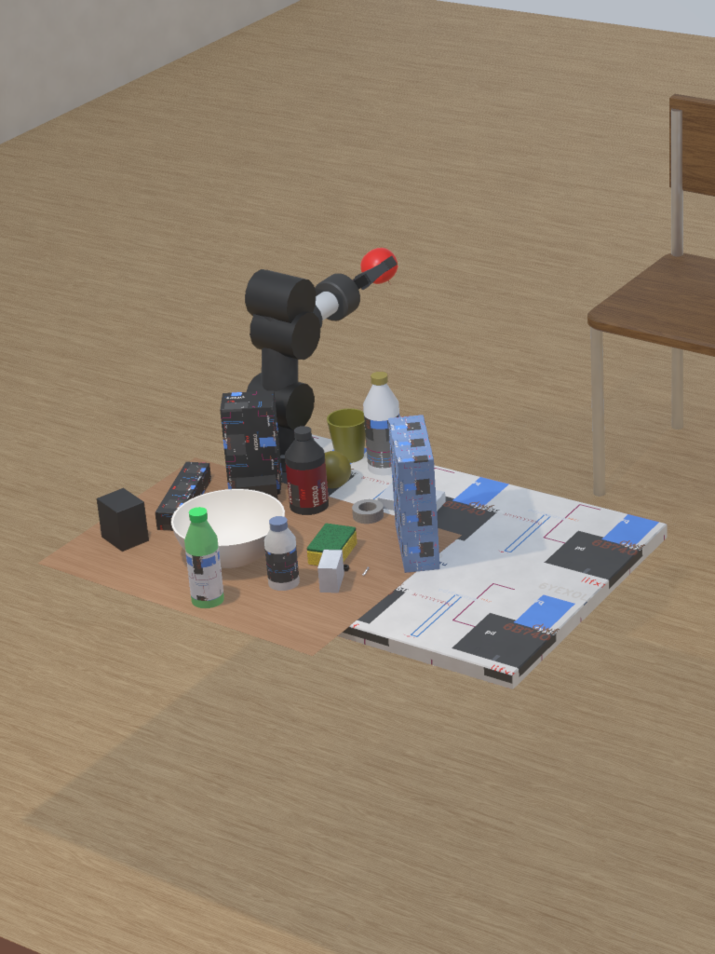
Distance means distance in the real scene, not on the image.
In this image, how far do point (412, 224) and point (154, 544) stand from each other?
3111mm

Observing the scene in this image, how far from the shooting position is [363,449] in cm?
430.2

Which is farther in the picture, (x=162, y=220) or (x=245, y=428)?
(x=162, y=220)

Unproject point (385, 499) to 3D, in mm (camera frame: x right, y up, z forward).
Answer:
(50, -40, 4131)

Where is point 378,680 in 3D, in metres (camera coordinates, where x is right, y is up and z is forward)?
(0.043, -0.422, 4.900)

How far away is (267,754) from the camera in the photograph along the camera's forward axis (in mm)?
4695

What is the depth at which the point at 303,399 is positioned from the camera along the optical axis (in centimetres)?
425.1

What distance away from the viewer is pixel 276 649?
16.499 ft

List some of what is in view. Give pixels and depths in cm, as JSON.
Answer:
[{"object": "box", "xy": [182, 492], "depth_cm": 416.6}]

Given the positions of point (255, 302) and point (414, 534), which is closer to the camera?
point (414, 534)

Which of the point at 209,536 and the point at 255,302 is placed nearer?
the point at 209,536

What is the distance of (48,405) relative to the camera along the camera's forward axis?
20.098 feet

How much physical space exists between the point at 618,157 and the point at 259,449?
3505 mm

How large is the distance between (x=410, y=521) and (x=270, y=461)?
383 mm

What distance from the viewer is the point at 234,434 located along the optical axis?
4155mm

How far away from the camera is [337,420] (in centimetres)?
431.4

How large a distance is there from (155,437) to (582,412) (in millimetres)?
1072

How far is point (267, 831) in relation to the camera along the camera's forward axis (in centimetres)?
447.4
